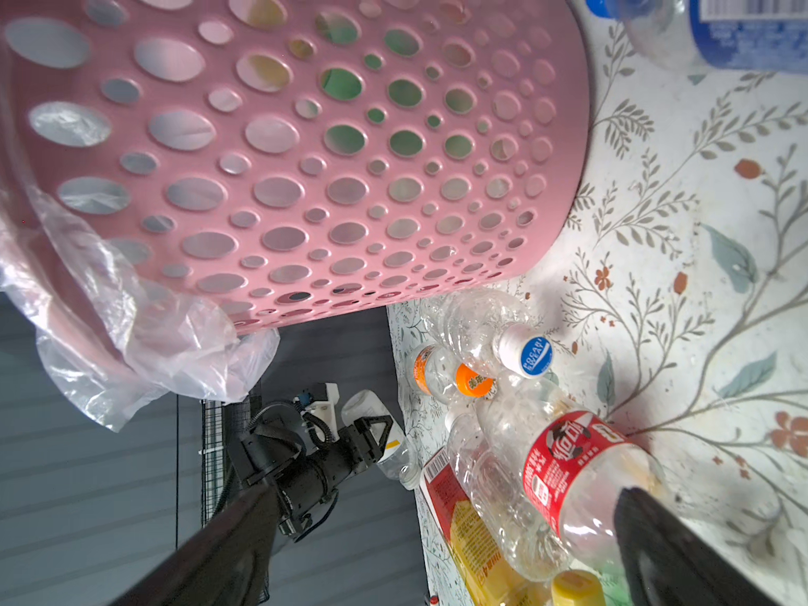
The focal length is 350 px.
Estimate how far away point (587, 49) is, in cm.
20.3
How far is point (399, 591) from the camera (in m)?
0.731
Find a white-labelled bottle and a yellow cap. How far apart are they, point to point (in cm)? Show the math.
White-labelled bottle: pixel (535, 553), depth ≈ 22.7 cm
Yellow cap: pixel (577, 592), depth ≈ 20.7 cm
Gap across the image ≈ 2.1 cm
Depth gap = 22.7 − 20.7 = 2.0 cm
Distance = √(gap across the image² + depth gap²) = √(2.1² + 2.0²) = 2.9 cm
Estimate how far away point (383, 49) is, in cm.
14.6
